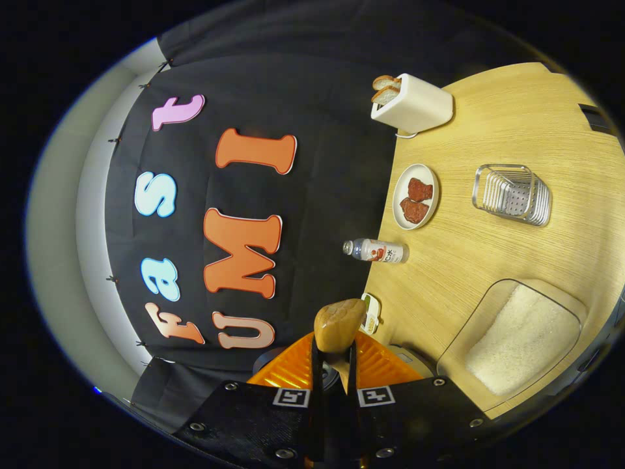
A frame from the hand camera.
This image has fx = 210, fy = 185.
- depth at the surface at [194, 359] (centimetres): 86.8
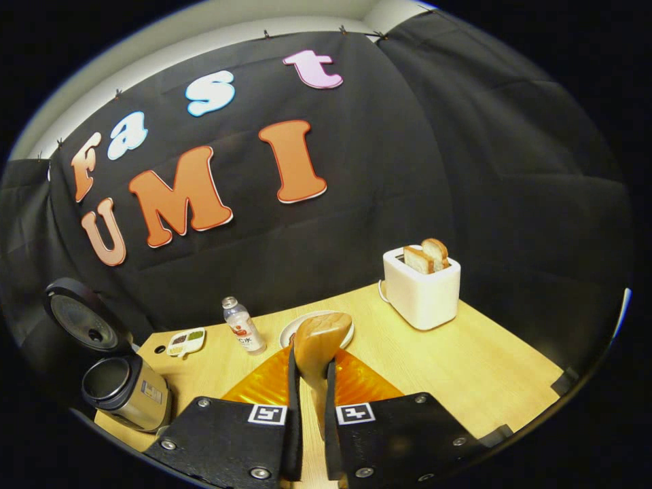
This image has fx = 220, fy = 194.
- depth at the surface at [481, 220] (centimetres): 62.5
